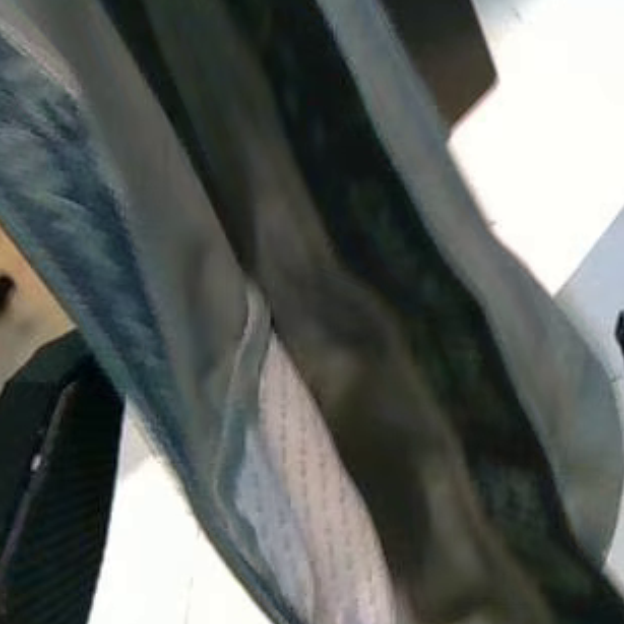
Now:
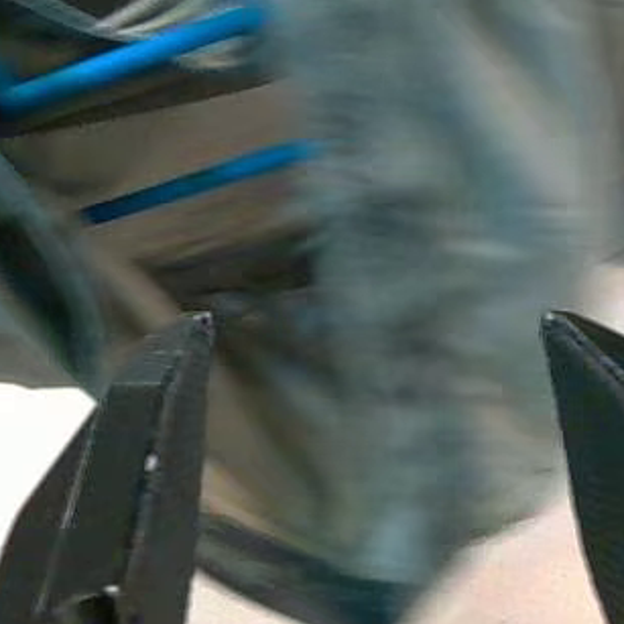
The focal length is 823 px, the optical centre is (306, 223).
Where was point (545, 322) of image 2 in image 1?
on the gripper
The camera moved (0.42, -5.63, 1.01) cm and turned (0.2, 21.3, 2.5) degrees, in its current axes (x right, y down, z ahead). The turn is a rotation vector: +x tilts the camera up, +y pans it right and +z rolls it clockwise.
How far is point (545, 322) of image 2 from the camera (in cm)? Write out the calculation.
Match in image 1: it moves with the camera, so can't triangulate
Depth ~ 11.1 cm
